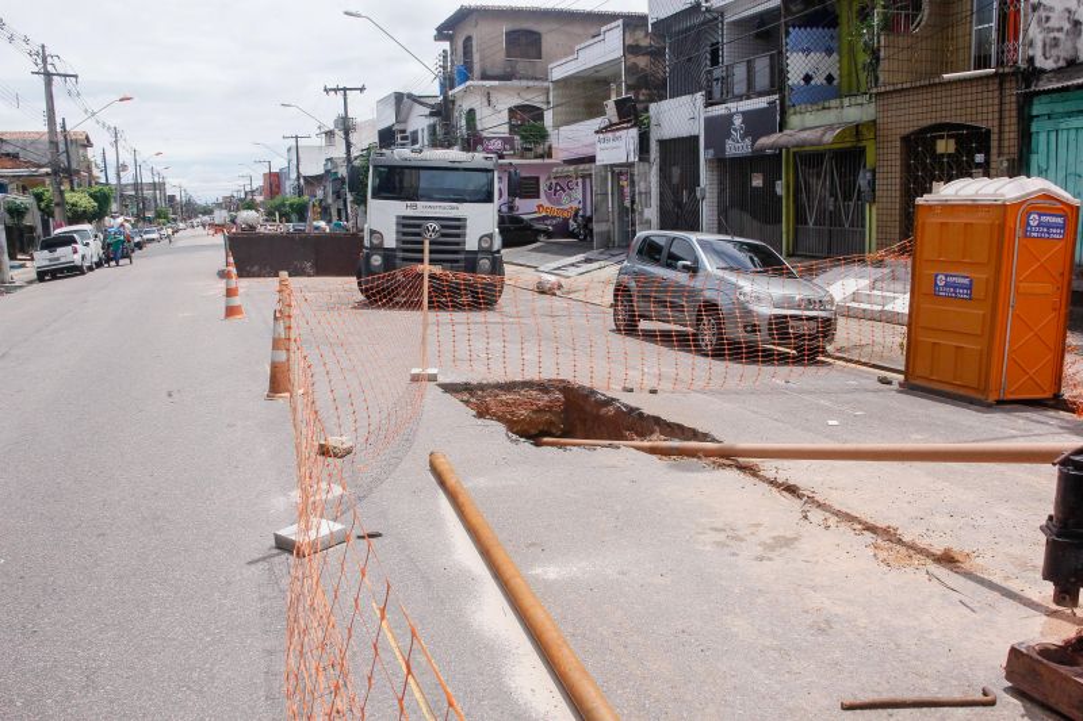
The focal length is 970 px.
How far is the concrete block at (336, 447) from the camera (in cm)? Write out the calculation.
Edges: (318, 447), (354, 447)
Actual size ≈ 27.4 cm
Apparent size = 354 − 318 = 36 px
Depth = focal length × actual size / apparent size = 970 × 27.4 / 36 = 738.3 cm
